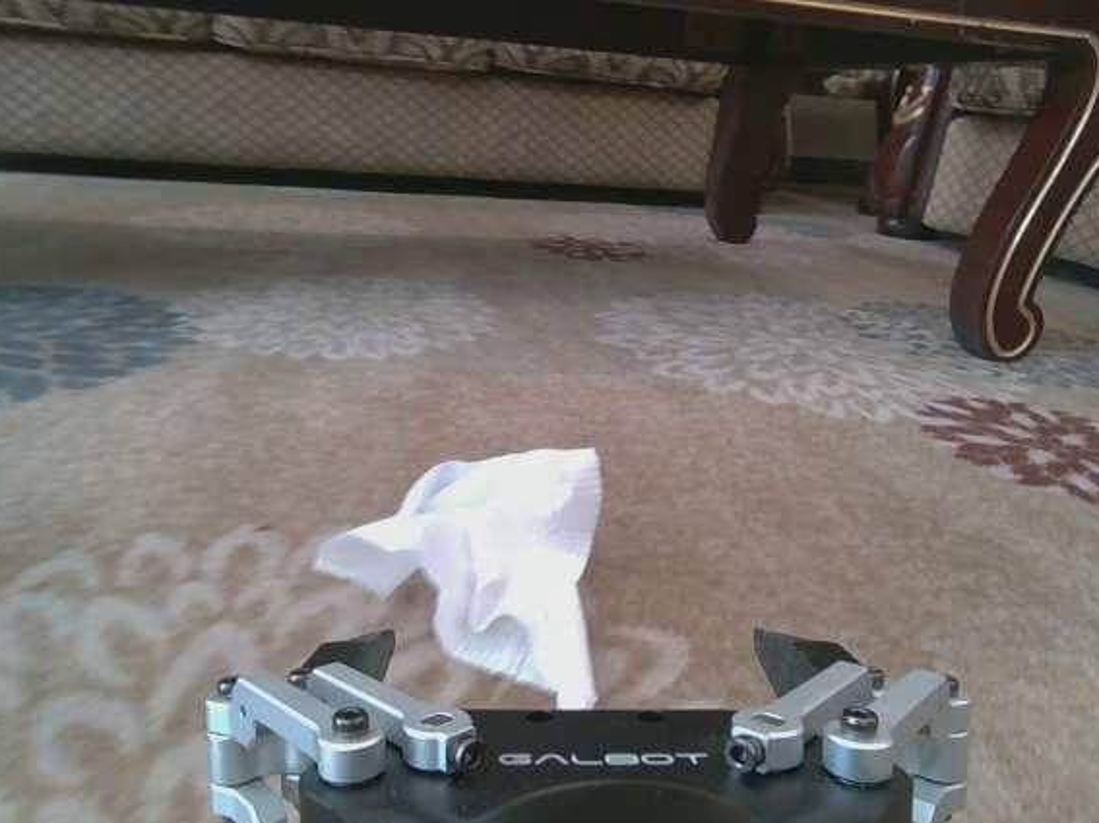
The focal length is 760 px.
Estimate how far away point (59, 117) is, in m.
1.486
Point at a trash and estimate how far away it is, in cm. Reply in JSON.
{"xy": [481, 552], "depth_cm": 34.5}
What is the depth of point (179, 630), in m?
0.334
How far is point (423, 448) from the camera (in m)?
0.520
